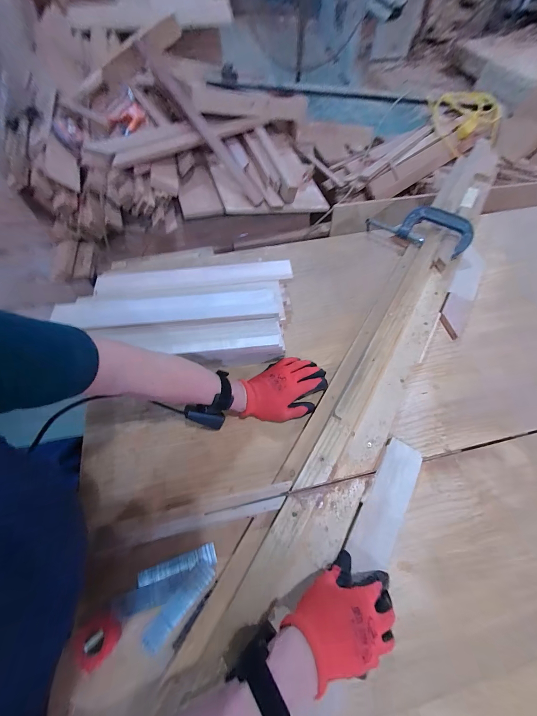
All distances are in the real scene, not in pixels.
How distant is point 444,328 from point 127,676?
81.3 centimetres

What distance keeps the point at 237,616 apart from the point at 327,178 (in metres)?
1.604

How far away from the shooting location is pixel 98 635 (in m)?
0.352

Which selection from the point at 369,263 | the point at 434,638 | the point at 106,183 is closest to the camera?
the point at 434,638

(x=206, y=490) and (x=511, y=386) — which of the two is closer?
(x=206, y=490)

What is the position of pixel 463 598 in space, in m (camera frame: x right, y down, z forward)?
(0.281, 0.346, 0.379)

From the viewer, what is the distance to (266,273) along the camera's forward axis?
61.0cm

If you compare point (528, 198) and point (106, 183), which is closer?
point (106, 183)

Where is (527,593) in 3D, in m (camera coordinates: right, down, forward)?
(0.373, 0.338, 0.378)

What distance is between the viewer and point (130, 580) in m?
0.394

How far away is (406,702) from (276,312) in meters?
0.575

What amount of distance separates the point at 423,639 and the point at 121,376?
53.8 centimetres

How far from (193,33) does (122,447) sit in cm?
188.8

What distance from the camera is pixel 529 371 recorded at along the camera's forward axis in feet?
1.849

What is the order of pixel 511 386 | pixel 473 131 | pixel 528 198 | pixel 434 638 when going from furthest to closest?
pixel 473 131
pixel 528 198
pixel 511 386
pixel 434 638

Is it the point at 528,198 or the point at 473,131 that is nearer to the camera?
the point at 528,198

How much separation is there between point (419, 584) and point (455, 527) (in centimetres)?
10.4

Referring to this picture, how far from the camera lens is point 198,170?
1.008 meters

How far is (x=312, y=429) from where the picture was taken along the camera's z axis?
480 millimetres

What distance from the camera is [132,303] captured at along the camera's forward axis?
522 millimetres

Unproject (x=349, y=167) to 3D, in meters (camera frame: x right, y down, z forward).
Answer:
(0.402, -0.942, 1.299)

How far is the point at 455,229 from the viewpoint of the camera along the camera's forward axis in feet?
2.280

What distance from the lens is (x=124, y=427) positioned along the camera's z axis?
0.501 meters
